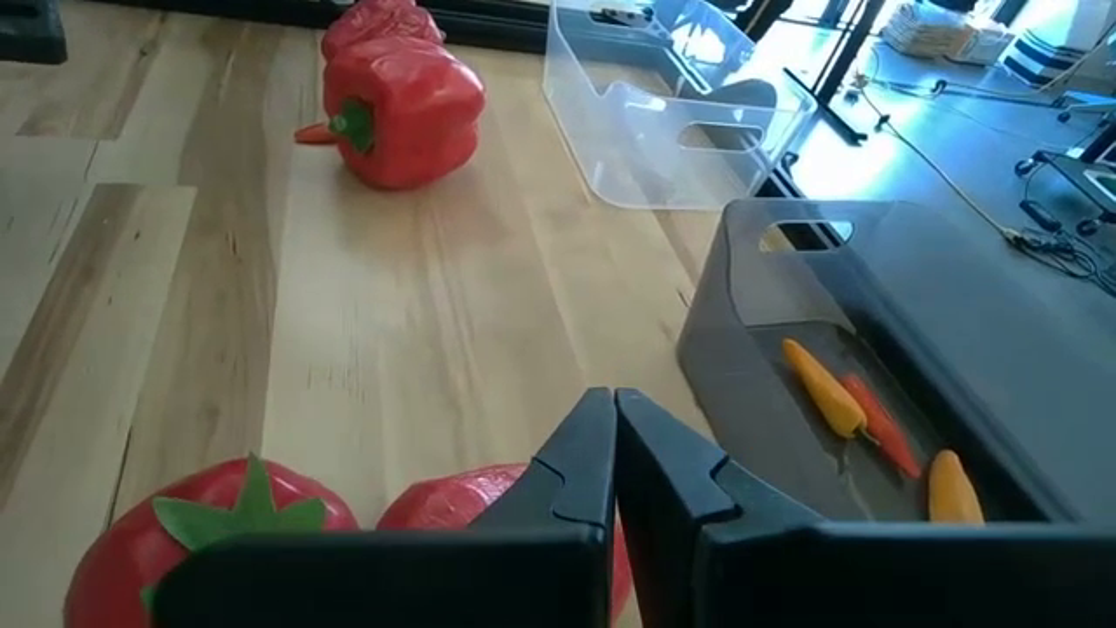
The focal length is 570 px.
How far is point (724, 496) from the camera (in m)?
0.07
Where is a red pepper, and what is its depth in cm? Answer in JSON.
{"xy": [405, 93], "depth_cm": 29.4}
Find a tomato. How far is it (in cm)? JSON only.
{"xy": [136, 550], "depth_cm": 12.4}
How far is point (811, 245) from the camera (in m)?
0.29
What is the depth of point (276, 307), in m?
0.26
